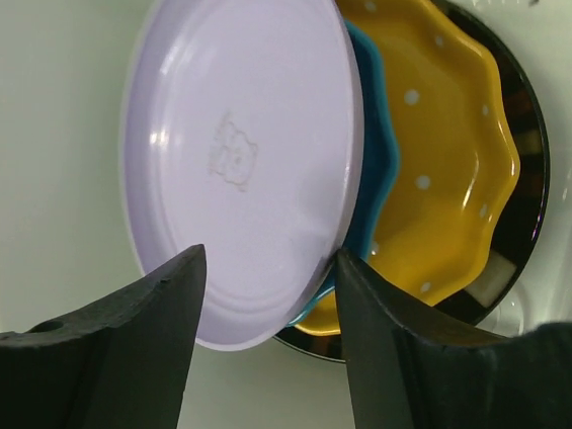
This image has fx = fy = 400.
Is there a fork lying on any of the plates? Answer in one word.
No
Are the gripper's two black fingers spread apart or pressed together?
Spread apart
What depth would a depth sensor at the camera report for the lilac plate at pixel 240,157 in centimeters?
roughly 21.3 centimetres
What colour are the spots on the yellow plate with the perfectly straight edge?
The yellow plate's edge is wavy, not straight, and its spots are pale or white.
